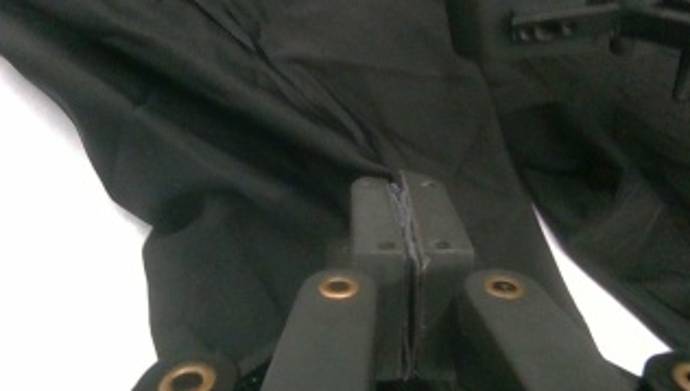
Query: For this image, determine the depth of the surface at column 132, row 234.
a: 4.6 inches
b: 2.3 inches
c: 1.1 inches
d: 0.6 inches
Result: a
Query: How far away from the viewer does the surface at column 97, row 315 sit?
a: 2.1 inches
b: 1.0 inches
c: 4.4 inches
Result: c
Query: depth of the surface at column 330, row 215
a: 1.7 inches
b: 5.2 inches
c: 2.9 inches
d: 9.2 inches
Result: b
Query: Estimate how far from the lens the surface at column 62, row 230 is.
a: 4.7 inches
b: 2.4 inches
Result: a
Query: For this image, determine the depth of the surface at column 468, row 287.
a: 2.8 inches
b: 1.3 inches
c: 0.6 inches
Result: a
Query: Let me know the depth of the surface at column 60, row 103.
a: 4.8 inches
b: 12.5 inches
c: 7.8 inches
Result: a
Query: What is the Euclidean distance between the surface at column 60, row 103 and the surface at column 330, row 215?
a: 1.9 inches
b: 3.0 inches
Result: b
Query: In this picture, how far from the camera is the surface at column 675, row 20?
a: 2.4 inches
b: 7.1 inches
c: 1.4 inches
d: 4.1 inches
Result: d
